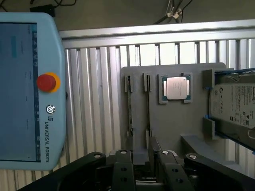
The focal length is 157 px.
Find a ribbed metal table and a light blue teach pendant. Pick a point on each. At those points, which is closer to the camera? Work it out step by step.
Ribbed metal table: pixel (100, 100), depth ≈ 33.2 cm
Light blue teach pendant: pixel (28, 91), depth ≈ 29.3 cm
Comparison: 29.3 < 33.2
Closer to the camera: light blue teach pendant
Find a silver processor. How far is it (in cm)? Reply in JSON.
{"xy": [175, 88], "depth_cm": 29.8}
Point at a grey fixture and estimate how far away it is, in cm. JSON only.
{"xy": [175, 127], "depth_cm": 31.8}
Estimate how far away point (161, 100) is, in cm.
30.5
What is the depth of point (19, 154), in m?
0.306
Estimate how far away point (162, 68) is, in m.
0.310
